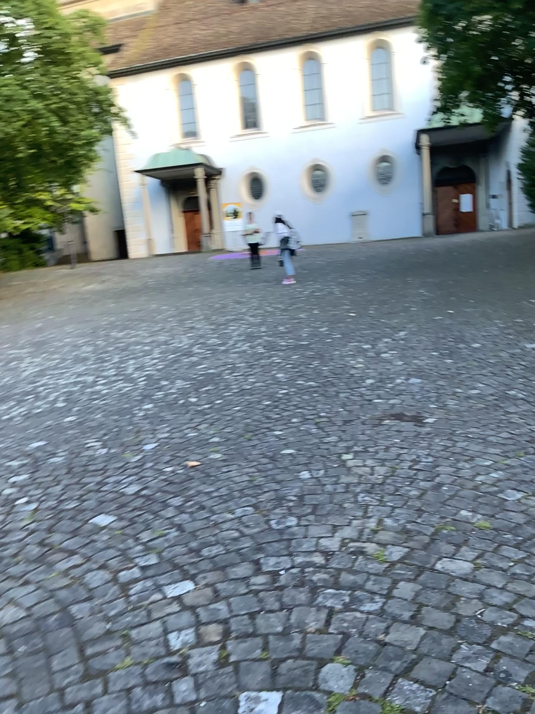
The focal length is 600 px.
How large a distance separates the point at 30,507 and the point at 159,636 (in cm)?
137

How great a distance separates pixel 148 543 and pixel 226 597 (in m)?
0.55

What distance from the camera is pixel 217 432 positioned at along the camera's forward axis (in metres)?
3.82

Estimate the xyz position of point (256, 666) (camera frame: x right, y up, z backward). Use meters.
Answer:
(-0.03, -0.83, -1.55)

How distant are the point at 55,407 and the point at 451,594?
155 inches

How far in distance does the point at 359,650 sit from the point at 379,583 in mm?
335

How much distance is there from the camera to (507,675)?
1.44 metres

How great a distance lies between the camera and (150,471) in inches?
126

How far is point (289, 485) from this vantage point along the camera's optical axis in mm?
2809

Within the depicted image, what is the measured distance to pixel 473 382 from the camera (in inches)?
171

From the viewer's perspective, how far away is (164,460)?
11.1ft

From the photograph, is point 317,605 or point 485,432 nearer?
point 317,605

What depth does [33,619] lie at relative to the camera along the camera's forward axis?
188 cm

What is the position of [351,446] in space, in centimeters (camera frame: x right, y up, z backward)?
(47, -54, -330)

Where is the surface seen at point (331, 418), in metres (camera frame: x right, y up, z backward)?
(0.43, -0.45, -3.89)

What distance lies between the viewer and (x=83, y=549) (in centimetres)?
233

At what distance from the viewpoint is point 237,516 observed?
2512mm

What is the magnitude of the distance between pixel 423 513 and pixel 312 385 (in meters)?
2.50

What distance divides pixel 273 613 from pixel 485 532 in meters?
0.87
